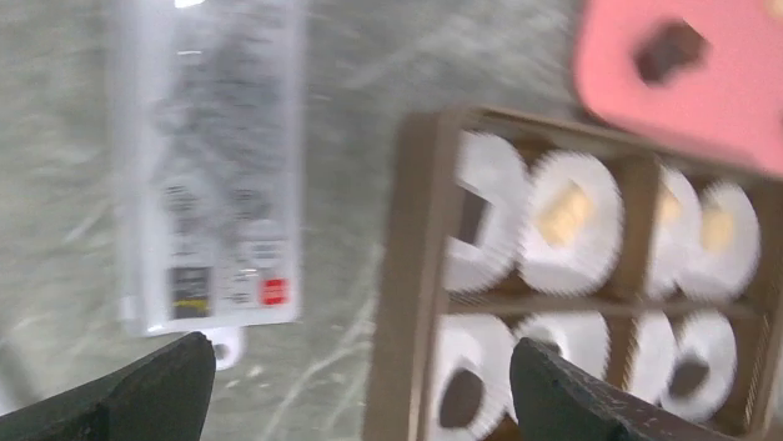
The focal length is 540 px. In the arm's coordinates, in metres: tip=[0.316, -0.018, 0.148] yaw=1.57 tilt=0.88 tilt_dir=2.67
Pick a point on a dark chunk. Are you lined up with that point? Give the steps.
Dark chunk: at (672, 51)
Where the gripper would land, going straight down: (241, 284)
Offset right in the image ≈ 0.280 m
Offset up in the image ≈ 0.143 m
Image right, in the arm's axes = (cos(yaw), sin(yaw)) = (cos(1.57), sin(1.57)) = (0.001, 1.000)
Image up, in the arm's axes = (-sin(yaw), cos(yaw)) = (-1.000, 0.001)
Move = offset right × image right + offset up × image up = 0.280 × (0.001, 1.000) + 0.143 × (-1.000, 0.001) = (-0.143, 0.280) m
Goal = tip + move = (0.316, -0.018) + (-0.143, 0.280) = (0.173, 0.262) m
Length of the move = √((-0.143)² + 0.280²) = 0.314 m
Lined up (within 0.02 m)? 0.314 ≥ 0.02, so no
